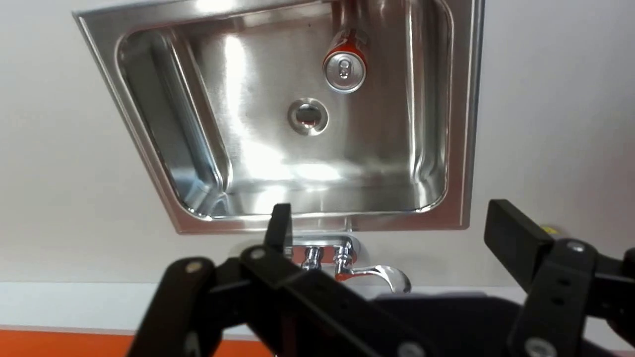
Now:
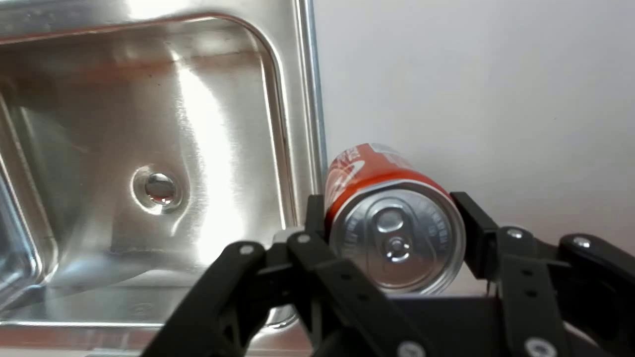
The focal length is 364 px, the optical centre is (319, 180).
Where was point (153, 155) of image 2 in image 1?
[305, 90]
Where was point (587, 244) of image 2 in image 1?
on the gripper
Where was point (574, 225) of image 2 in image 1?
out of view
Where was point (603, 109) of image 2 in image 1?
out of view
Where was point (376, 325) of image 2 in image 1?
on the gripper
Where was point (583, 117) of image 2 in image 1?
out of view
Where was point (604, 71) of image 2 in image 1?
out of view
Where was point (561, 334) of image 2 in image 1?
on the gripper
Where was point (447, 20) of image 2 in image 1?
out of view
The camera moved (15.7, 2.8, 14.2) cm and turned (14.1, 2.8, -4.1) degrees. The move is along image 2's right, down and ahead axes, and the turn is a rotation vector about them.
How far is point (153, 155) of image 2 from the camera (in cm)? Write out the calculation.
Same point in image 1: (305, 90)
Lens distortion: small
With the camera's turn undone = (305, 90) rotated by (-14.1, -2.8, 4.1) degrees = (291, 180)
Disparity in x = 291 − 153 = 138 px
Pixels from centre = 291 − 319 = -28 px
Depth = (focal length × move right − pixels from centre × move ahead) ÷ disparity = (364 × 15.7 − (-28) × 14.2) ÷ 138 = (5714.8 − (-397.6)) ÷ 138 = 6112.4 ÷ 138 = 44.3 cm
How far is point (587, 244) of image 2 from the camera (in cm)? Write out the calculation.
Same point in image 1: it moves with the camera, so can't triangulate
Estimated depth ≈ 11.5 cm
